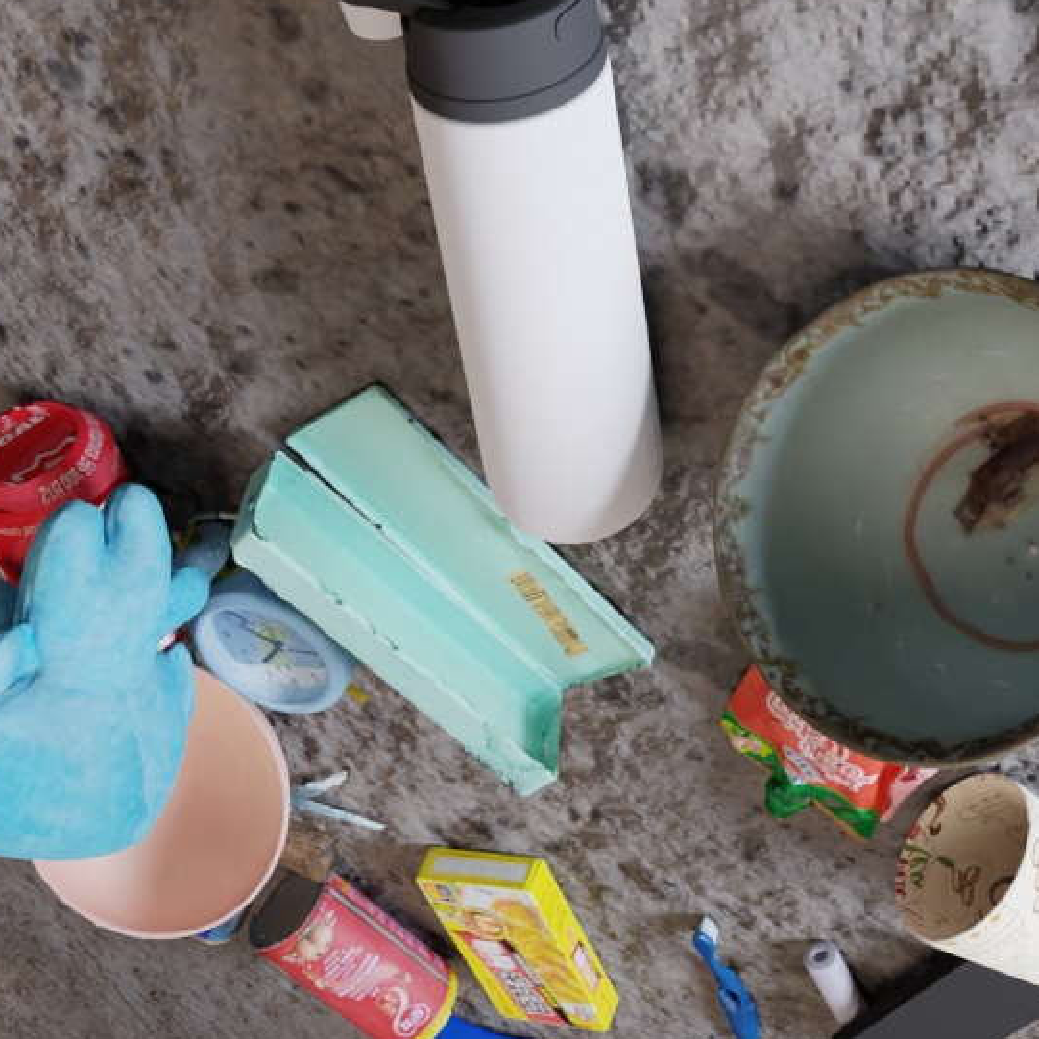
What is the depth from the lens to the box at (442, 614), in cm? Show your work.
Edges: (240, 502), (559, 765)
Real span parallel to the image plane: about 18.2 cm
Span in pixels = sqrt((559 - 240)^2 + (765 - 502)^2) = 413 px
Focal length: about 1760 px
Depth = focal length * real span / span in pixels = 1760 * 18.2 / 413 = 77.6 cm
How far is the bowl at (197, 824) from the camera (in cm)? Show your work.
Edges: (265, 715), (90, 923)
Real span parallel to the image plane: about 14.8 cm
Span in pixels = sqrt((265 - 90)^2 + (923 - 715)^2) = 272 px
Depth = focal length * real span / span in pixels = 1760 * 14.8 / 272 = 95.8 cm
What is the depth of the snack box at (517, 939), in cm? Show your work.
Edges: (464, 848), (582, 1029)
Real span parallel to the image plane: about 12.8 cm
Span in pixels = sqrt((582 - 464)^2 + (1029 - 848)^2) = 216 px
Depth = focal length * real span / span in pixels = 1760 * 12.8 / 216 = 104.3 cm
